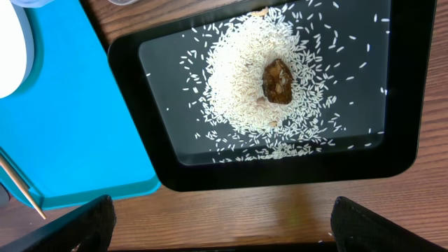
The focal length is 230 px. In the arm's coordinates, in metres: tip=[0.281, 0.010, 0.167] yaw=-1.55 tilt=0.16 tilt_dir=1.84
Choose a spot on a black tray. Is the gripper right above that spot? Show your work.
Black tray: at (389, 113)
Going straight down, the gripper lands at: (247, 87)
Offset right in the picture ≈ 0.147 m
Offset up in the picture ≈ -0.018 m
Picture right, in the arm's axes = (cos(yaw), sin(yaw)) = (cos(-1.55), sin(-1.55)) = (0.021, -1.000)
Picture up, in the arm's axes = (-sin(yaw), cos(yaw)) = (1.000, 0.021)
Move = offset right × picture right + offset up × picture up = 0.147 × (0.021, -1.000) + (-0.018) × (1.000, 0.021) = (-0.015, -0.147) m
Target = tip + move = (0.281, 0.010) + (-0.015, -0.147) = (0.266, -0.137) m
Length of the move = √((-0.015)² + (-0.147)²) = 0.148 m
Lined up (within 0.02 m)? 0.148 ≥ 0.02, so no
